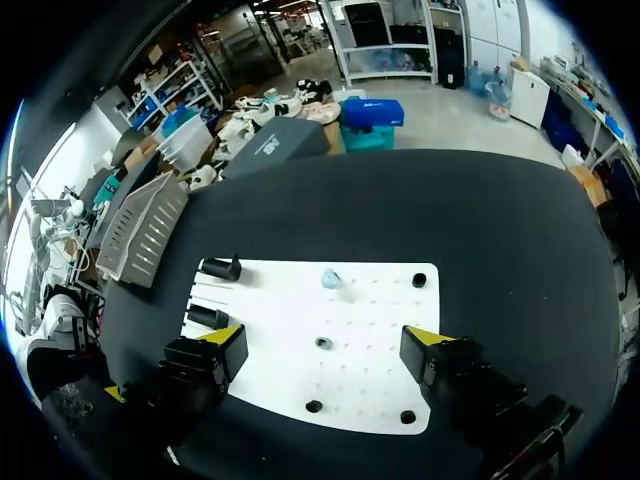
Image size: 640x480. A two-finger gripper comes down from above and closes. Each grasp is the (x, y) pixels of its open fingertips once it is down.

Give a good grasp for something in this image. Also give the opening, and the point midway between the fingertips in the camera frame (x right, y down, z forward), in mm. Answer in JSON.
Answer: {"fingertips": [[318, 297], [351, 277]], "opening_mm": 35, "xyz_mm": [10, 33, 189]}

